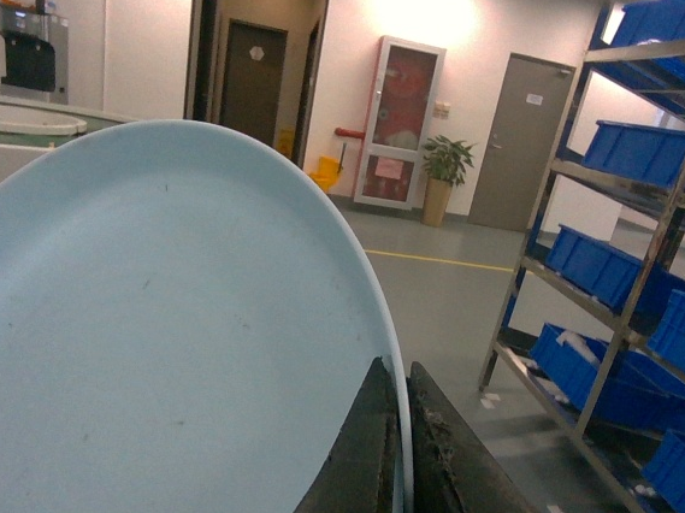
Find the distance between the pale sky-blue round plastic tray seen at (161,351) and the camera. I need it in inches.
Approximately 5.2 inches.
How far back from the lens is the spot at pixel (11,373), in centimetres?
Approximately 14.3 centimetres.
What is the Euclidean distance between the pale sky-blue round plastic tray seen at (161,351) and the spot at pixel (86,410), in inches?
Approximately 1.0 inches.
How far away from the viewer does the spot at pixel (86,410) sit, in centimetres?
Approximately 13.3 centimetres.
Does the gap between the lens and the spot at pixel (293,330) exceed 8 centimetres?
Yes.
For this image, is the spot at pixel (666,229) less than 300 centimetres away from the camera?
Yes.
